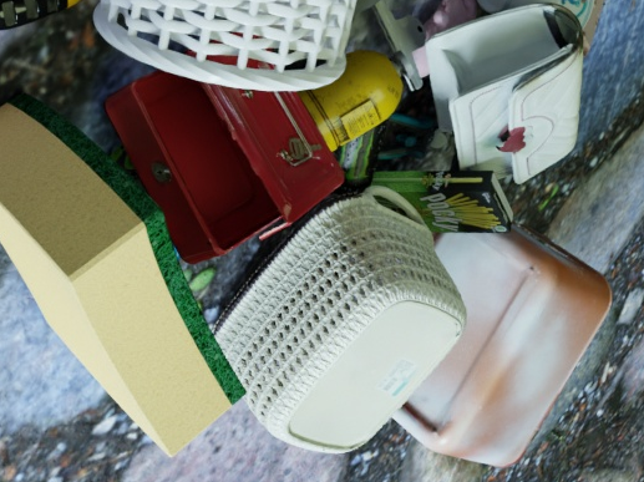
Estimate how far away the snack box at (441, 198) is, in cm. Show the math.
Endpoints: (370, 184), (500, 184)
True span ≈ 13.2 cm
Span in pixels = 500 − 370 = 130 px
Focal length ≈ 1140 px
Distance from the camera = focal length × true span ÷ span in pixels = 1140 × 13.2 ÷ 130 = 115.8 cm
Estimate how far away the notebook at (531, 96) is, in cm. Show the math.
Endpoints: (519, 7), (519, 184)
True span ≈ 20.2 cm
Span in pixels = 184 − 7 = 177 px
Distance from the camera = focal length × true span ÷ span in pixels = 1140 × 20.2 ÷ 177 = 130.1 cm
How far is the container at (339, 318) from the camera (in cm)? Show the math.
Endpoints: (250, 410), (430, 230)
True span ≈ 24.7 cm
Span in pixels = √((430 − 250)² + (410 − 230)²) = 255 px
Distance from the camera = focal length × true span ÷ span in pixels = 1140 × 24.7 ÷ 255 = 110.4 cm
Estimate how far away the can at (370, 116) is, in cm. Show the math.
Endpoints: (375, 52), (362, 185)
True span ≈ 12.9 cm
Span in pixels = √((375 − 362)² + (185 − 52)²) = 134 px
Distance from the camera = focal length × true span ÷ span in pixels = 1140 × 12.9 ÷ 134 = 109.7 cm
